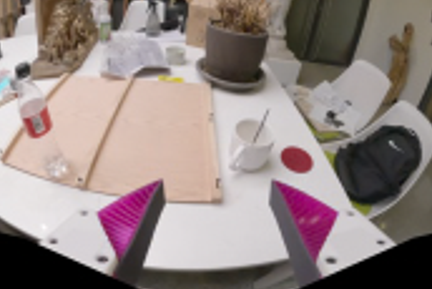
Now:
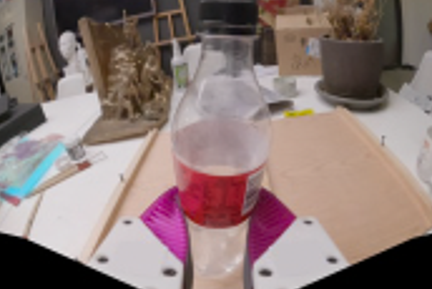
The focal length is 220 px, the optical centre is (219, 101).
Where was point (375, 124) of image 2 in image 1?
[229, 104]
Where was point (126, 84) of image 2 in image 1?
[55, 36]
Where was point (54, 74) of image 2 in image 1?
[17, 9]
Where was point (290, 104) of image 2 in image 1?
[167, 70]
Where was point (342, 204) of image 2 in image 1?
[147, 150]
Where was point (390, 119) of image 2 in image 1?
[249, 104]
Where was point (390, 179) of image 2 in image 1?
[199, 148]
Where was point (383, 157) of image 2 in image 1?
[205, 129]
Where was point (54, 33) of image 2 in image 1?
out of view
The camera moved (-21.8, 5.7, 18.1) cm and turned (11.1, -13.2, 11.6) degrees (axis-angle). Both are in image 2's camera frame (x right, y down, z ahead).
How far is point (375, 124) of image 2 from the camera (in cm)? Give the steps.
Match in image 1: (229, 104)
Lens distortion: too large to triangulate
Depth ~ 47.3 cm
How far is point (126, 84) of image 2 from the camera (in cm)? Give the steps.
Match in image 1: (55, 36)
Lens distortion: too large to triangulate
Depth ~ 62.4 cm
